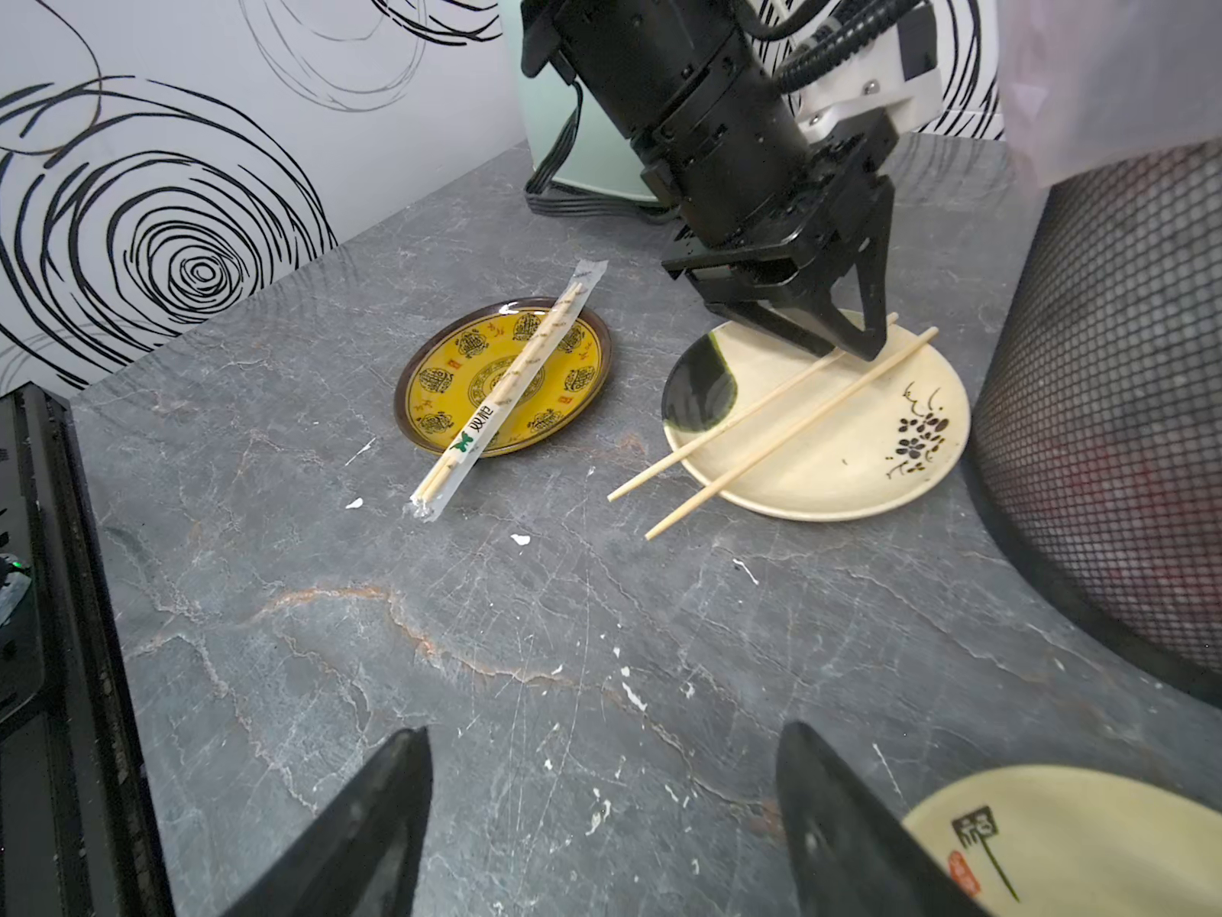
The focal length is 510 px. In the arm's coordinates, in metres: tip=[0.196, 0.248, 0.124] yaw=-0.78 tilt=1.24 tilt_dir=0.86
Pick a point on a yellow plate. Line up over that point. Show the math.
Yellow plate: pixel (456, 367)
Where the gripper would land: (673, 862)
Offset right in the image ≈ -0.134 m
Offset up in the image ≈ 0.277 m
Image right, in the arm's axes = (cos(yaw), sin(yaw)) = (cos(-0.78), sin(-0.78)) = (0.711, -0.703)
Image up, in the arm's axes = (-sin(yaw), cos(yaw)) = (0.703, 0.711)
Move = offset right * image right + offset up * image up = -0.134 * (0.711, -0.703) + 0.277 * (0.703, 0.711) = (0.099, 0.291) m
Target = tip + move = (0.196, 0.248) + (0.099, 0.291) = (0.295, 0.539) m
Length of the move = sqrt(0.099^2 + 0.291^2) = 0.307 m
Lined up already (within 0.02 m)? 0.307 >= 0.02, so no
